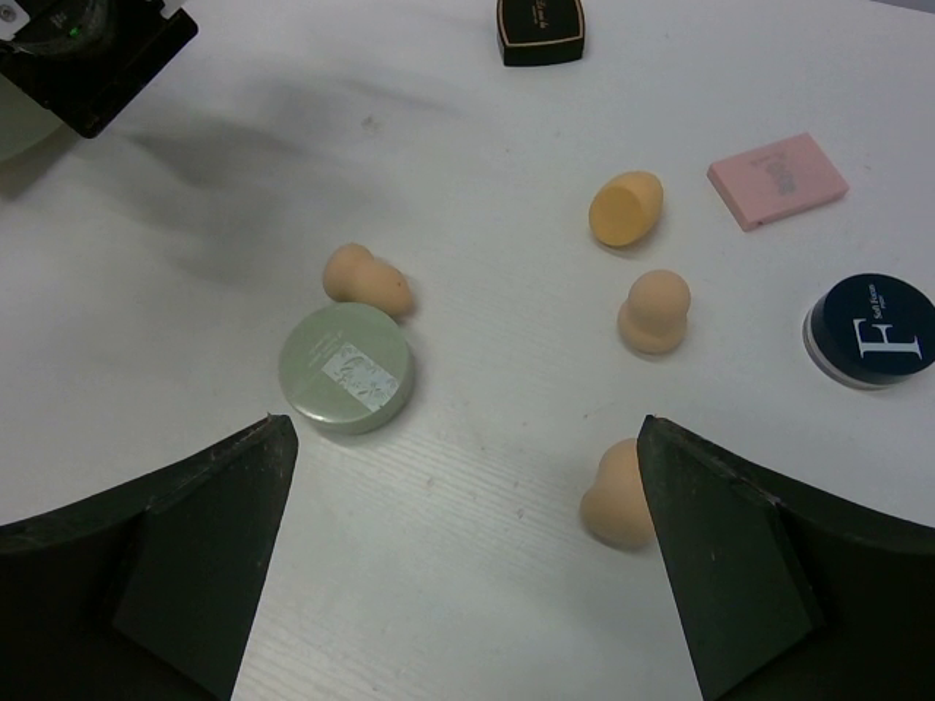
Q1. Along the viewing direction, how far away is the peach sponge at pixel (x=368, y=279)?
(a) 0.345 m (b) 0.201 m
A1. (a)

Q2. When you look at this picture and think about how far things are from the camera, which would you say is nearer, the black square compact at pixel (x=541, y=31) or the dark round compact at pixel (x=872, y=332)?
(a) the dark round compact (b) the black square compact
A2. (a)

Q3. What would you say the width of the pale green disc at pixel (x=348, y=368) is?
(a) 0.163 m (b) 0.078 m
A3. (b)

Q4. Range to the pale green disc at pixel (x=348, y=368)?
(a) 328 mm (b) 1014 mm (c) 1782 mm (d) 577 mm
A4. (a)

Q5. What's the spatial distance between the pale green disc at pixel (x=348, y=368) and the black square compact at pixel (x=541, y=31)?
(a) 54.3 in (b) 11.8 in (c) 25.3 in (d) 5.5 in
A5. (b)

